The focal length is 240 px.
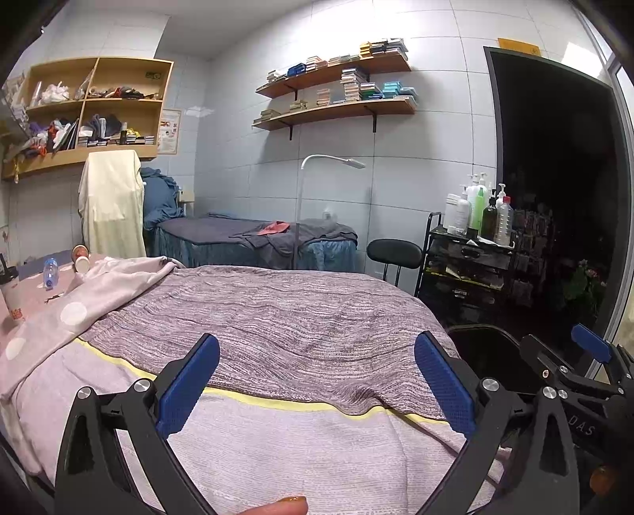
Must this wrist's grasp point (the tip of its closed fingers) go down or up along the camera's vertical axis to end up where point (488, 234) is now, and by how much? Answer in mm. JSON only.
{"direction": "up", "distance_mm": 150}

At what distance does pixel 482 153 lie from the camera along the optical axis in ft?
3.166

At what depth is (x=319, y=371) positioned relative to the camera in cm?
34.2

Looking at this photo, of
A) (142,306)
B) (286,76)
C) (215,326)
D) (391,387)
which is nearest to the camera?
(391,387)

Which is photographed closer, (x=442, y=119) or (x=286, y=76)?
(x=442, y=119)

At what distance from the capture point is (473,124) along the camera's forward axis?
0.945 metres

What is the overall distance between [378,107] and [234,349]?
1.393 meters

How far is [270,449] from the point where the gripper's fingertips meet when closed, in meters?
0.131

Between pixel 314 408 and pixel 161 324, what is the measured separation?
331mm

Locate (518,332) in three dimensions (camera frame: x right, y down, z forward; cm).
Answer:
(188.0, 62.6, 165.2)

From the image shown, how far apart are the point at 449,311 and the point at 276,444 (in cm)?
84.3

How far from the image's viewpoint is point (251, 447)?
16.1 cm

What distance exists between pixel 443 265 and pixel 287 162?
140.4 centimetres

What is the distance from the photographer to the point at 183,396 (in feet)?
0.233

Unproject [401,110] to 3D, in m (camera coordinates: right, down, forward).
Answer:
(0.473, -0.879, 1.113)

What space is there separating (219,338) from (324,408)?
0.201m

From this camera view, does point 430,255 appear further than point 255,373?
Yes

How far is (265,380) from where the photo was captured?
0.884ft

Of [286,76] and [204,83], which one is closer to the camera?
[286,76]

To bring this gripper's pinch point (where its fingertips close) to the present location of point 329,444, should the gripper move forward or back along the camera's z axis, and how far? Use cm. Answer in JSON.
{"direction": "forward", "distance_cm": 3.5}

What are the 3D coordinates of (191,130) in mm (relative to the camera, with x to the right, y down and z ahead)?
(-1591, -1707, 2423)

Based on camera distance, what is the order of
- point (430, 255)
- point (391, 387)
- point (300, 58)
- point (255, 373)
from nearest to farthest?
point (391, 387), point (255, 373), point (430, 255), point (300, 58)

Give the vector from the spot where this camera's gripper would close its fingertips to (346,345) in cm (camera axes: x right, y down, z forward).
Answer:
(4.7, 9.5, 25.2)

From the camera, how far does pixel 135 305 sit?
433mm

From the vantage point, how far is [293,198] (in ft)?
5.798

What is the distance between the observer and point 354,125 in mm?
1365

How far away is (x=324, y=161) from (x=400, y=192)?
575 mm
